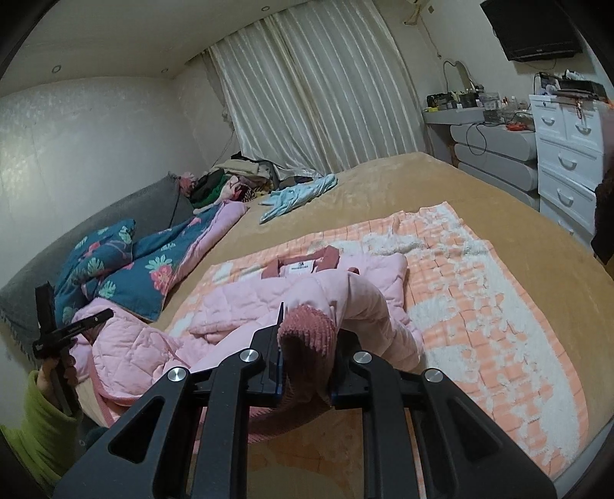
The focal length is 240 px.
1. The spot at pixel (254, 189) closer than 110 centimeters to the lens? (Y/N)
N
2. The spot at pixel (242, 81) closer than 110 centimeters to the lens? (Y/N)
N
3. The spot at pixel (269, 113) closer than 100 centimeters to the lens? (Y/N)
N
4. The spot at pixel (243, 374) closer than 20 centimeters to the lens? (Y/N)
Y
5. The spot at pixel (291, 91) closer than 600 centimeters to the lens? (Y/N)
Y
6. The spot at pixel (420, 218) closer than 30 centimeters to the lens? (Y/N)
N
